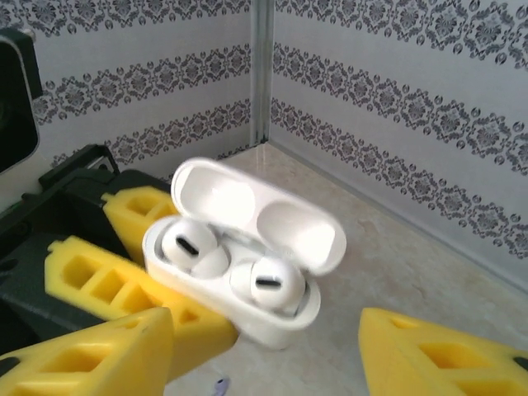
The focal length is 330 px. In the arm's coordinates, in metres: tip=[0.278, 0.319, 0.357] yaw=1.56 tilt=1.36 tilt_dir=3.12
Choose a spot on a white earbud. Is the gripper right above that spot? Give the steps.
White earbud: pixel (270, 282)
Where the gripper would land: (266, 324)
Gap right in the image ≈ 0.001 m
Gap up in the image ≈ 0.007 m
Image right, in the arm's axes = (cos(yaw), sin(yaw)) = (cos(1.56), sin(1.56)) = (0.011, 1.000)
Image up, in the arm's axes = (-sin(yaw), cos(yaw)) = (-1.000, 0.011)
Move = gap right × image right + gap up × image up = 0.001 × (0.011, 1.000) + 0.007 × (-1.000, 0.011) = (-0.007, 0.001) m
Goal = tip + move = (0.278, 0.319) + (-0.007, 0.001) = (0.271, 0.320) m
Length of the move = √((-0.007)² + 0.001²) = 0.007 m
Lined up (within 0.02 m)? 0.007 < 0.02, so yes
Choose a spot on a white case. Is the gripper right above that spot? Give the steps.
White case: pixel (261, 220)
Where the gripper would land: (266, 324)
Gap right in the image ≈ -0.001 m
Gap up in the image ≈ 0.028 m
Image right, in the arm's axes = (cos(yaw), sin(yaw)) = (cos(1.56), sin(1.56)) = (0.011, 1.000)
Image up, in the arm's axes = (-sin(yaw), cos(yaw)) = (-1.000, 0.011)
Move = gap right × image right + gap up × image up = -0.001 × (0.011, 1.000) + 0.028 × (-1.000, 0.011) = (-0.028, -0.001) m
Goal = tip + move = (0.278, 0.319) + (-0.028, -0.001) = (0.250, 0.318) m
Length of the move = √((-0.028)² + (-0.001)²) = 0.028 m
Lined up (within 0.02 m)? 0.028 ≥ 0.02, so no
